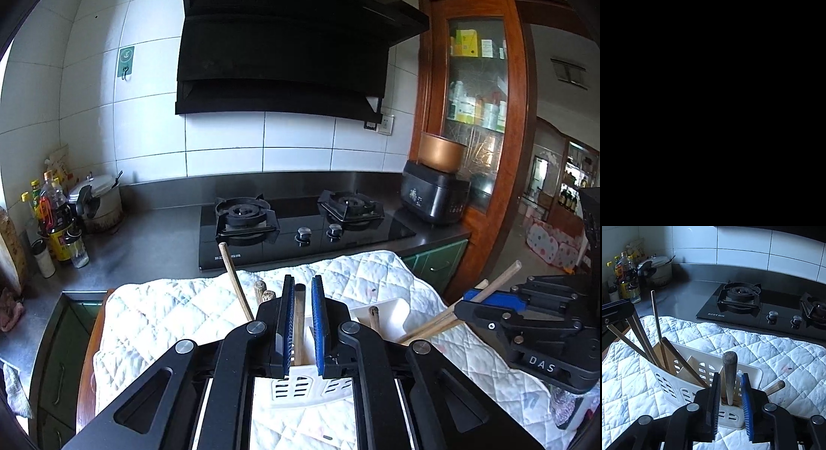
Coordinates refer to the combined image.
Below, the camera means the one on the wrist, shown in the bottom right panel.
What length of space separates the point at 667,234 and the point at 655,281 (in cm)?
36.6

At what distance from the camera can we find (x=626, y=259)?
728mm

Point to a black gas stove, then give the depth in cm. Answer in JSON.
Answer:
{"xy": [775, 315], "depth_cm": 61.6}

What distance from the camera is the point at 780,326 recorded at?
23.82 inches

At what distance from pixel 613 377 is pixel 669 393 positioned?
22.8cm

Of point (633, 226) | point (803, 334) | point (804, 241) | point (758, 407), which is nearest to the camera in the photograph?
point (758, 407)

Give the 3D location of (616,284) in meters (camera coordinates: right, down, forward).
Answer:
(-0.590, -0.311, 0.772)

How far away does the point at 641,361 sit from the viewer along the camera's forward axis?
437mm

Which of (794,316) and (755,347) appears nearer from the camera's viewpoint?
(755,347)

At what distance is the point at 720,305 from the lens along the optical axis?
72.9 centimetres

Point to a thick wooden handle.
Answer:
(730,376)

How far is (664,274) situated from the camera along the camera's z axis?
91.8 cm

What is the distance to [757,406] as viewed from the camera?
3.35 inches

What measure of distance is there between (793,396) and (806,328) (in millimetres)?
376

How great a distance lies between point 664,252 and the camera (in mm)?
988

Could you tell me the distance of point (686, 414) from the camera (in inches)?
2.94

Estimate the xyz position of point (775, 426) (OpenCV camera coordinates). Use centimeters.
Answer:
(2.9, 4.4, 6.5)

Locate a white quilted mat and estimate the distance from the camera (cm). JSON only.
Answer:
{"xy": [780, 359], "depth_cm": 43.2}

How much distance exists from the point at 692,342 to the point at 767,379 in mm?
254

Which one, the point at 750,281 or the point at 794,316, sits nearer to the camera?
the point at 794,316
